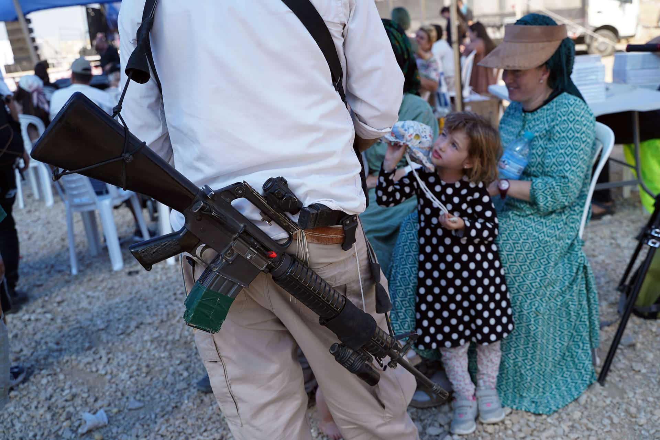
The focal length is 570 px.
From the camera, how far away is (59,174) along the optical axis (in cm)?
145

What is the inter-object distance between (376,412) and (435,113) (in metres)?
5.16

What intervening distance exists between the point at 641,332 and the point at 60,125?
118 inches

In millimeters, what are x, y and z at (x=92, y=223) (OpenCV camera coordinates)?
(-2177, 36, 5188)

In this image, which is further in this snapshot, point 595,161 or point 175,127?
point 595,161

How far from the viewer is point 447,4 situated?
1359 centimetres

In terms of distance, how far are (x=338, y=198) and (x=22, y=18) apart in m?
7.91

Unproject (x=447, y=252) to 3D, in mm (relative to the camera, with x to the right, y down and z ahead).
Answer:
(475, 132, 2293)

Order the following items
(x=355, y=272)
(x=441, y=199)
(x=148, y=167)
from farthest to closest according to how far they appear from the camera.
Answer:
1. (x=441, y=199)
2. (x=355, y=272)
3. (x=148, y=167)

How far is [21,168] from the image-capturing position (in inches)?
173

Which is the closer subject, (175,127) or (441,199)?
(175,127)

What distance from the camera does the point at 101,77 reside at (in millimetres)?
7281

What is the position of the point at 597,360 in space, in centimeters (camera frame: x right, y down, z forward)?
(130, 68, 274)

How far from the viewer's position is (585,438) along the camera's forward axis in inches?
90.5

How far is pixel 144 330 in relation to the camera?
3686mm

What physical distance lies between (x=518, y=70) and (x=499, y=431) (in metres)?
1.56

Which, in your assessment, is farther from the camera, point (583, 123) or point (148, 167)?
point (583, 123)

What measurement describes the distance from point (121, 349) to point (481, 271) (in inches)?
90.3

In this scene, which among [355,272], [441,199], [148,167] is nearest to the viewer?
[148,167]

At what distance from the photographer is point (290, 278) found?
60.1 inches

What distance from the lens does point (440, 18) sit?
13781 mm

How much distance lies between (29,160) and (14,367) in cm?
359

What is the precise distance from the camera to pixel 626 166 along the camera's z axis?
4680 mm
